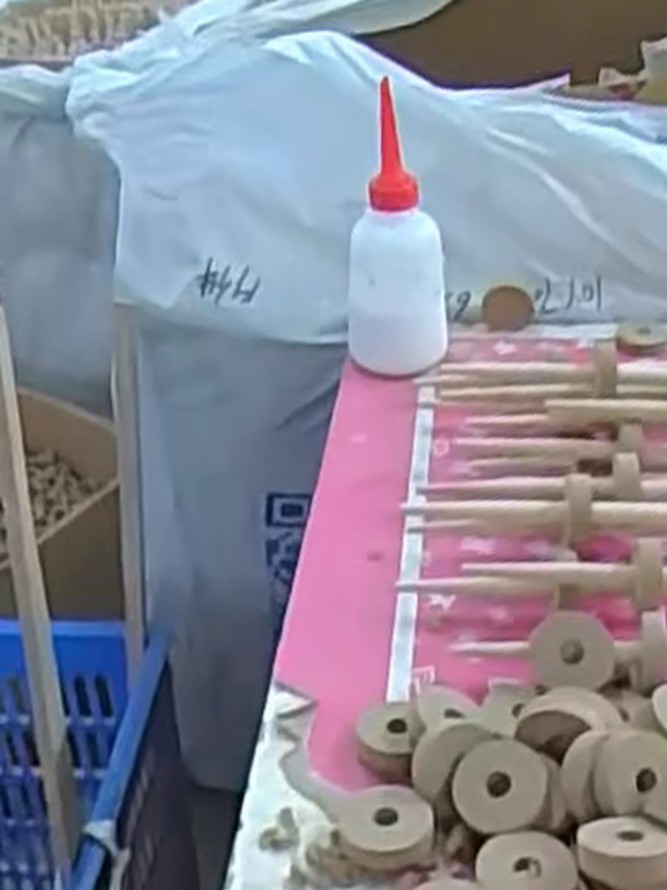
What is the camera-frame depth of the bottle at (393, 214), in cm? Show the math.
Edges: (387, 79), (386, 378)
Real size parallel to the image plane ≈ 18.1 cm
Apparent size = √((387 - 386)² + (378 - 79)²) = 299 px
Focal length ≈ 1290 px
Distance = focal length · real size / apparent size = 1290 · 18.1 / 299 = 78.1 cm
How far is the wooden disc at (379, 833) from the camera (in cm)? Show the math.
Edges: (335, 825), (435, 825)
Real size parallel to the image plane ≈ 3.7 cm
Apparent size = 435 - 335 = 100 px
Distance = focal length · real size / apparent size = 1290 · 3.7 / 100 = 47.7 cm
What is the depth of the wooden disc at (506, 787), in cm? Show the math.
Edges: (450, 788), (549, 788)
Real size parallel to the image plane ≈ 3.7 cm
Apparent size = 549 - 450 = 99 px
Distance = focal length · real size / apparent size = 1290 · 3.7 / 99 = 48.2 cm
